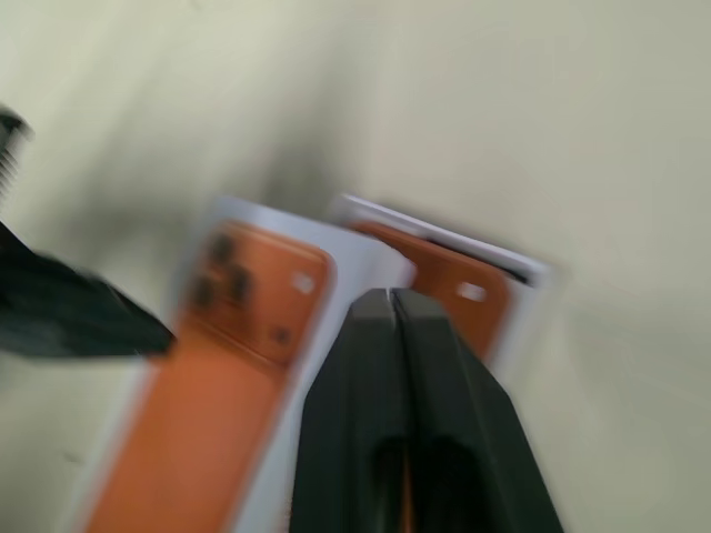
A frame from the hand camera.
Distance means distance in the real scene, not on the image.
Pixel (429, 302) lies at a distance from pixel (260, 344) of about 0.083 meters.
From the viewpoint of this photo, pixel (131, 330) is 0.138 meters away.
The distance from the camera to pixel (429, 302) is 0.082 meters.
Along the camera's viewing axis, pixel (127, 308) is 0.141 meters out.
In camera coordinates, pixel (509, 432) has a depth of 0.061 meters.
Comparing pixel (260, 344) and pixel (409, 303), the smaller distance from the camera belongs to pixel (409, 303).
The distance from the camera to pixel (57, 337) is 0.139 meters.
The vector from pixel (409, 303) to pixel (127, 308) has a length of 0.103 meters.
